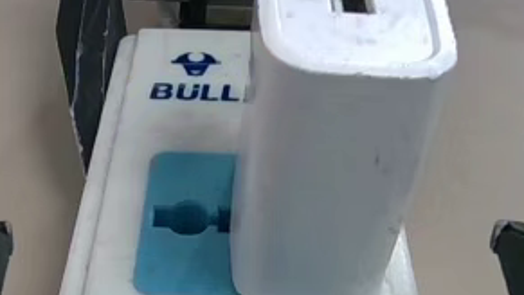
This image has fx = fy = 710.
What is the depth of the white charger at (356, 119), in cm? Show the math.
Actual size ≈ 2.3 cm
Opposite edges: (246, 109), (429, 127)
Apparent size = √((429 - 246)² + (127 - 109)²) = 184 px
Depth = focal length × actual size / apparent size = 710 × 2.3 / 184 = 8.9 cm
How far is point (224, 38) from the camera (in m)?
0.160
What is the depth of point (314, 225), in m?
0.097
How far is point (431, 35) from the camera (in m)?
0.085
